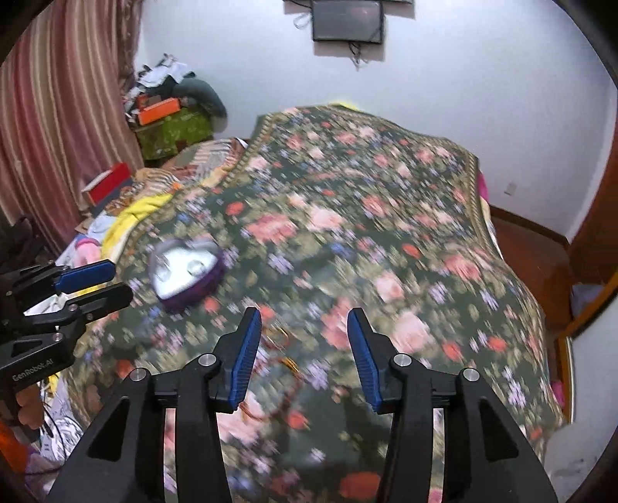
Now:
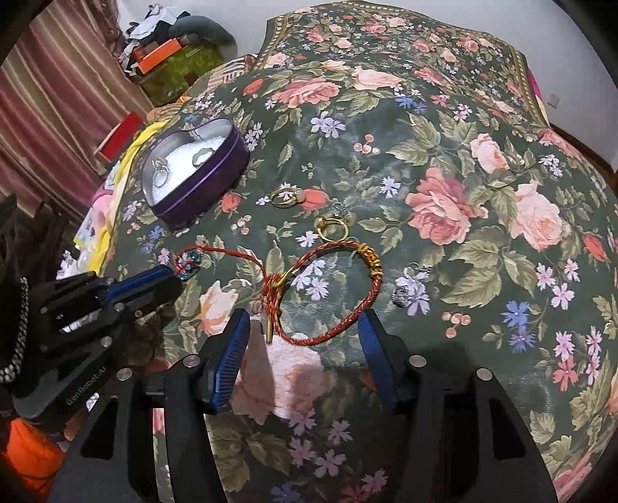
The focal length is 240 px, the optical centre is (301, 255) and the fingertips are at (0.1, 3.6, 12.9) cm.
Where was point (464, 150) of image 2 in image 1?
[370, 286]
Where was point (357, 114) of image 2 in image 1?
[301, 257]
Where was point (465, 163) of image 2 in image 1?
[368, 295]
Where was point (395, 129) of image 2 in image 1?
[324, 269]
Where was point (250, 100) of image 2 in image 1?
[231, 221]
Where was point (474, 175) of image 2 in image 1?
[373, 303]
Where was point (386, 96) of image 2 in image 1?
[326, 240]
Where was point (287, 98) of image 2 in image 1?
[258, 232]
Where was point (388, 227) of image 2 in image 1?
[309, 337]
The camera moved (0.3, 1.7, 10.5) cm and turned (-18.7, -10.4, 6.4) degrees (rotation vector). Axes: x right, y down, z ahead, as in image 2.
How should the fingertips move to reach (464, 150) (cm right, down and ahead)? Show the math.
Match in image 1: (370, 286)
Lens distortion: too large to triangulate
Depth ≈ 13.3 cm
Right of the camera ≈ 12.1 cm
Down from the camera ≈ -7.8 cm
From the fingertips = (right, down, depth) - fingertips = (12.1, -7.8, 13.3) - (0.1, 3.6, 12.9) = (12.0, -11.4, 0.4) cm
Between the fingers? no
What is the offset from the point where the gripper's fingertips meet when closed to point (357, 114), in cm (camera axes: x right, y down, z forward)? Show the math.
Match in image 1: (301, 257)
Lens distortion: too large to triangulate
Depth ≈ 15.6 cm
Right of the camera ≈ 4.3 cm
Down from the camera ≈ -10.7 cm
From the fingertips = (right, down, depth) - fingertips = (4.3, -10.7, 15.6) - (0.1, 3.6, 12.9) = (4.2, -14.3, 2.7) cm
Between the fingers? no
